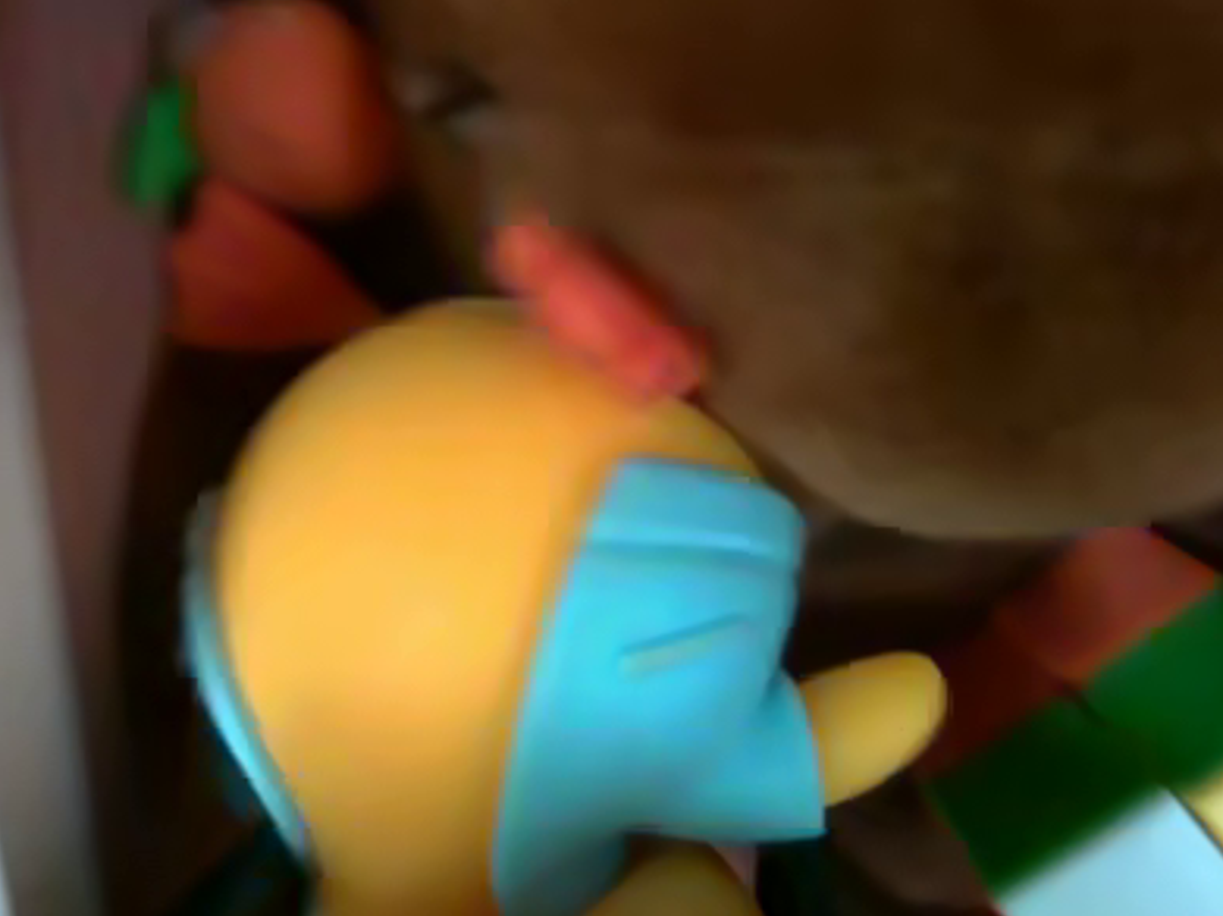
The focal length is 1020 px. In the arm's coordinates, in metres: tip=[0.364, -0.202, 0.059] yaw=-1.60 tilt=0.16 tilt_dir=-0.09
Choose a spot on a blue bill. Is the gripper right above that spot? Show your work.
Blue bill: pixel (650, 672)
Going straight down, the gripper lands at: (539, 851)
Gap right in the image ~ 0.008 m
Gap up in the image ~ 0.025 m
Image right, in the arm's axes = (cos(yaw), sin(yaw)) = (cos(-1.60), sin(-1.60)) = (-0.029, -1.000)
Image up, in the arm's axes = (-sin(yaw), cos(yaw)) = (1.000, -0.029)
Move = gap right * image right + gap up * image up = 0.008 * (-0.029, -1.000) + 0.025 * (1.000, -0.029) = (0.025, -0.009) m
Goal = tip + move = (0.364, -0.202) + (0.025, -0.009) = (0.389, -0.211) m
Distance to move = sqrt(0.025**2 + (-0.009)**2) = 0.027 m
Lined up (within 0.02 m)? 0.027 >= 0.02, so no
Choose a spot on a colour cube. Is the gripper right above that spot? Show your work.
Colour cube: pixel (1221, 788)
Going straight down, the gripper lands at: (539, 851)
Gap right in the image ~ 0.079 m
Gap up in the image ~ -0.006 m (as if seen from straight overhead; perspective puts the point's pixel above the landing spot)
Image right, in the arm's axes = (cos(yaw), sin(yaw)) = (cos(-1.60), sin(-1.60)) = (-0.029, -1.000)
Image up, in the arm's axes = (-sin(yaw), cos(yaw)) = (1.000, -0.029)
Move = gap right * image right + gap up * image up = 0.079 * (-0.029, -1.000) + (-0.006) * (1.000, -0.029) = (-0.008, -0.079) m
Goal = tip + move = (0.364, -0.202) + (-0.008, -0.079) = (0.356, -0.281) m
Distance to move = sqrt((-0.008)**2 + (-0.079)**2) = 0.079 m
Lined up (within 0.02 m)? 0.079 >= 0.02, so no
